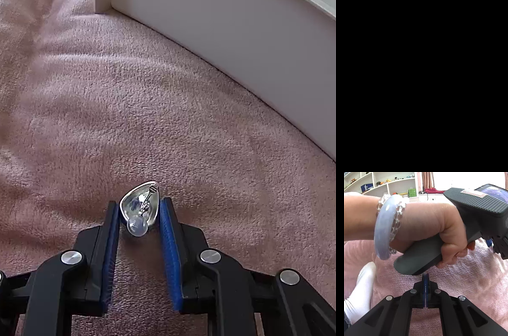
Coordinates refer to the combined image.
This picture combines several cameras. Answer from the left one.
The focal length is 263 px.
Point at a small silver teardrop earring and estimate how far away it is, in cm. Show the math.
Location: (139, 211)
Endpoints: (135, 188), (150, 227)
Size in pixels = sqrt((150 - 135)**2 + (227 - 188)**2) = 42 px
Actual size ~ 2.1 cm
Distance = focal length * actual size / size in pixels = 263 * 2.1 / 42 = 13.2 cm
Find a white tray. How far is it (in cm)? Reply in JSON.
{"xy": [261, 36], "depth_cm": 15.7}
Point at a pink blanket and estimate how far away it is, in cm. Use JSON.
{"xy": [4, 125], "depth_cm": 16.9}
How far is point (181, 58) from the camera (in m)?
0.209
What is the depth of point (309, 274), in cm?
11.7
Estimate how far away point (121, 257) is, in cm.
11.7
